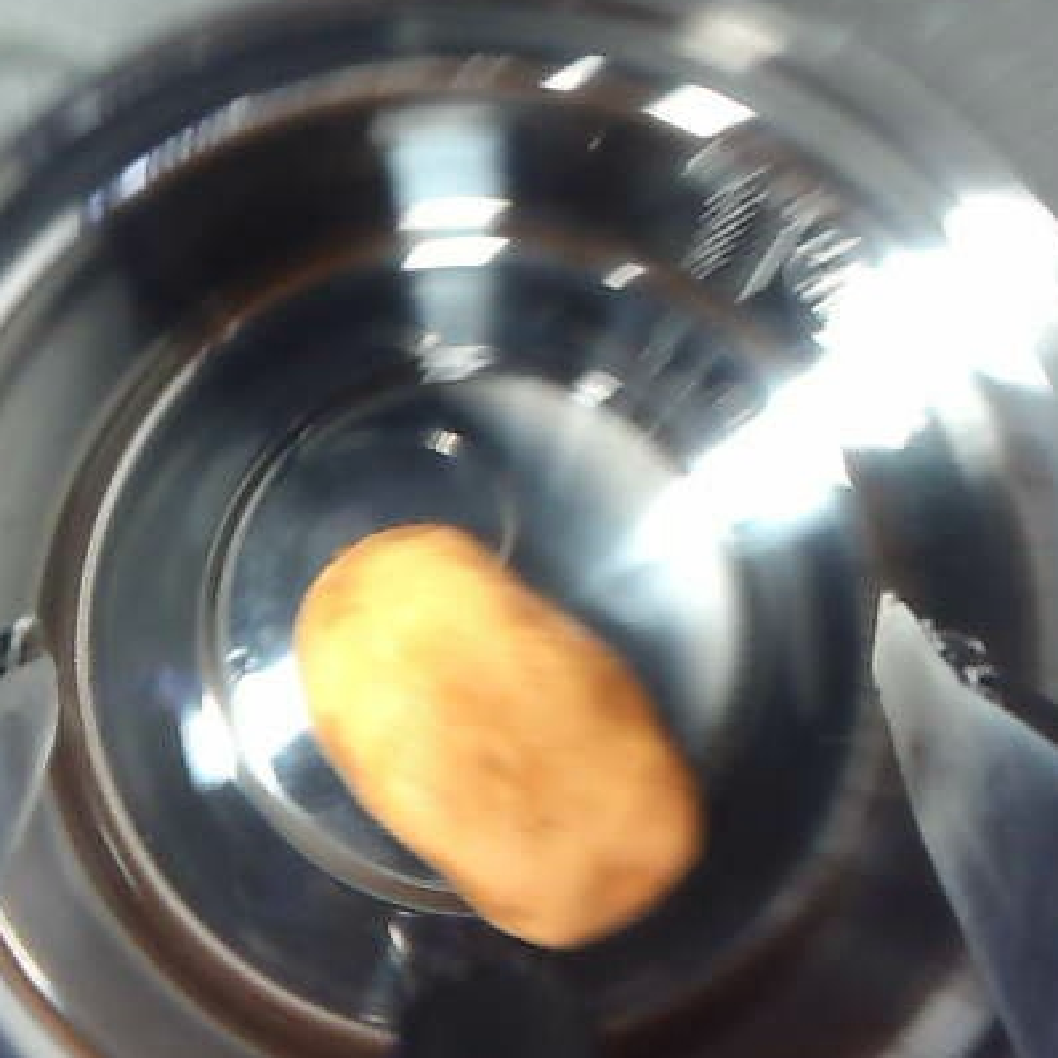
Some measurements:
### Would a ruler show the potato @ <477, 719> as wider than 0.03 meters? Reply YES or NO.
YES.

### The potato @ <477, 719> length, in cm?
9.1

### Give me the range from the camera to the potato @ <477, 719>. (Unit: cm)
22.2

